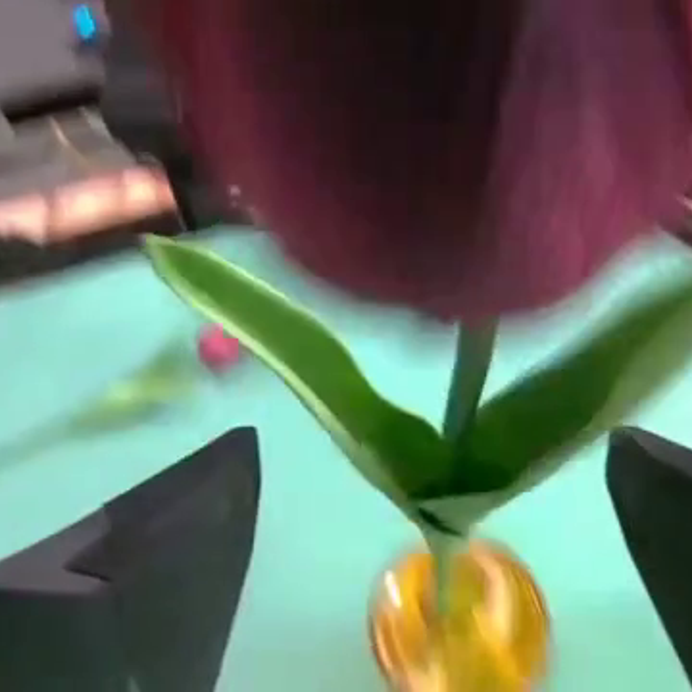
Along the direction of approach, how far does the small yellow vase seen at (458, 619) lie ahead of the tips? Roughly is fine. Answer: about 9 centimeters
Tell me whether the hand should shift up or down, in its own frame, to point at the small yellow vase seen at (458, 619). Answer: down
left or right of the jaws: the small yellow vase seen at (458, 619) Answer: right
